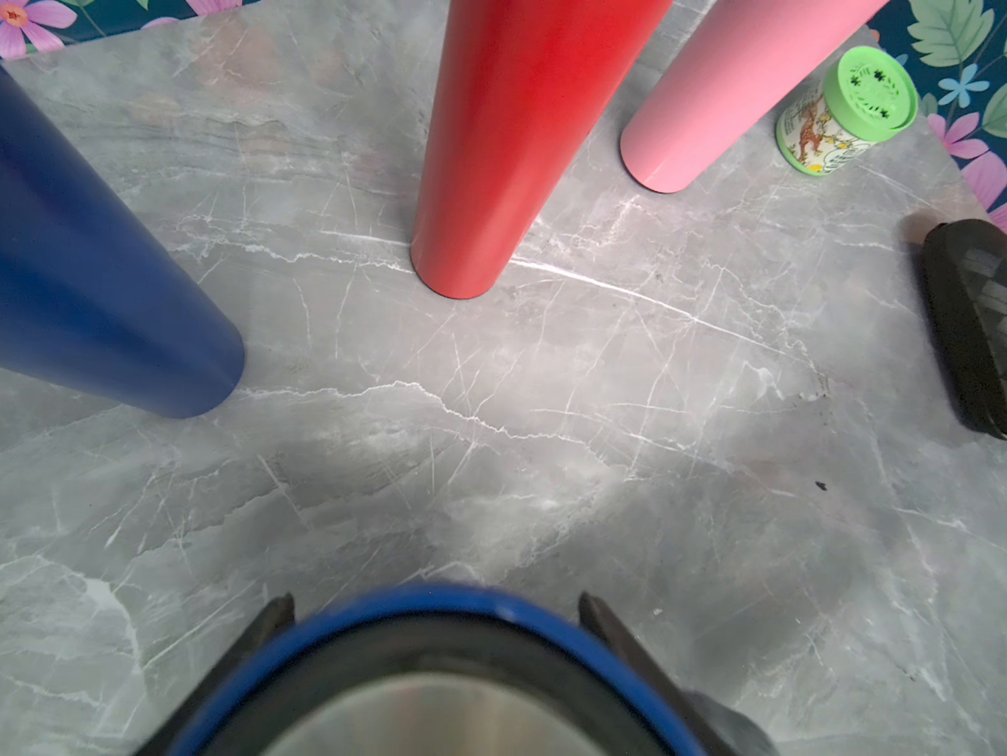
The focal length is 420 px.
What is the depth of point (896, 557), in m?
0.286
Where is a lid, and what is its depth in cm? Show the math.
Location: (868, 85)
Opposite edges: (838, 61), (904, 128)
Span in pixels = √((904 − 838)² + (128 − 61)²) = 94 px
Actual span ≈ 6.3 cm
Depth = focal length × actual span ÷ span in pixels = 420 × 6.3 ÷ 94 = 28.1 cm
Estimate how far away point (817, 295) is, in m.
0.319
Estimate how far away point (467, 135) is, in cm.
15.4
